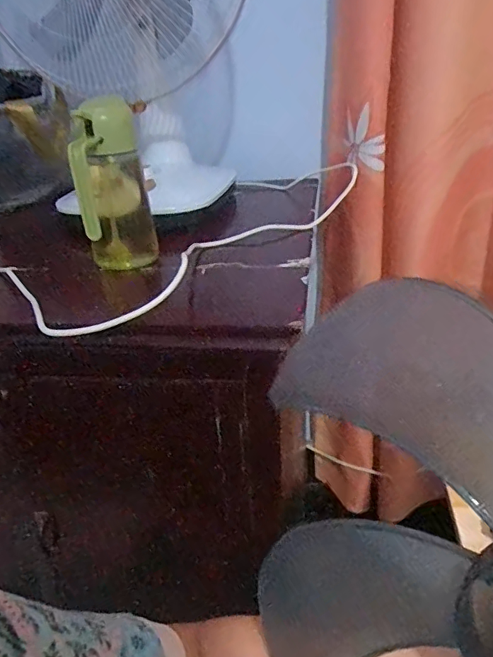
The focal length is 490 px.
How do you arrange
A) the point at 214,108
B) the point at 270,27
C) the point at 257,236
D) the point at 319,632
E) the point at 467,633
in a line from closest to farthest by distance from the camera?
the point at 467,633 < the point at 319,632 < the point at 257,236 < the point at 270,27 < the point at 214,108

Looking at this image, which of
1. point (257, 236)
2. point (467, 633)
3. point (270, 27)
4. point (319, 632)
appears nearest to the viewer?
point (467, 633)

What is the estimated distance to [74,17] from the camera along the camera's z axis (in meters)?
0.58

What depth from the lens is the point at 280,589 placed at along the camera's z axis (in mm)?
296

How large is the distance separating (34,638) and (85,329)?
251 millimetres

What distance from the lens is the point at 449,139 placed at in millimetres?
777

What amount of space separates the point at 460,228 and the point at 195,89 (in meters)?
0.50

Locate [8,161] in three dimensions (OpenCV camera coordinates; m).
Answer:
(-0.420, -0.295, 0.872)

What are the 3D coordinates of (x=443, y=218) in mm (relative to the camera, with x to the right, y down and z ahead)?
(337, -188, 845)

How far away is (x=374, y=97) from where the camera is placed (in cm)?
74.3

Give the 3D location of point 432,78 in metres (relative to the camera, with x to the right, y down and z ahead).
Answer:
(0.276, -0.371, 0.733)

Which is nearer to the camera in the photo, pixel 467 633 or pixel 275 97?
pixel 467 633

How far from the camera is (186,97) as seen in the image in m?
0.74

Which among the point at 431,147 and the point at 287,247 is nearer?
the point at 287,247

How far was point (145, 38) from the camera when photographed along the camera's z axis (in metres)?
0.66

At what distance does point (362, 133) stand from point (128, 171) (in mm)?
402

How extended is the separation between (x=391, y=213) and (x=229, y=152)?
0.31 meters

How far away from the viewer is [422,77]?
731 mm

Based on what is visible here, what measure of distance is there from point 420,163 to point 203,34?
0.38 meters

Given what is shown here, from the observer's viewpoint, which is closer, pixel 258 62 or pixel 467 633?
pixel 467 633

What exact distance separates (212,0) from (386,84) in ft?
0.90

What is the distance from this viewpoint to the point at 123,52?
64.8 cm

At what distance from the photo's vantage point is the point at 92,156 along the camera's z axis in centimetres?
51.1
